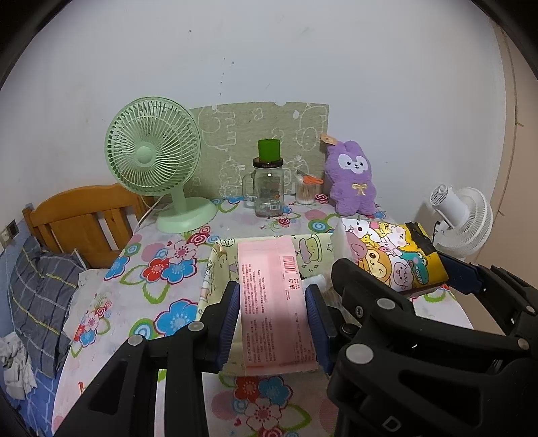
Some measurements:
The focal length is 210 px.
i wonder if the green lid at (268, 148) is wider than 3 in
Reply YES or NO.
NO

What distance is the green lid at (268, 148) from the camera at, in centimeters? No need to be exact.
44 cm

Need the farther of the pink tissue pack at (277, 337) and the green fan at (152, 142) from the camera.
the green fan

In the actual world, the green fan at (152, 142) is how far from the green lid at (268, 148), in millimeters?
249 mm

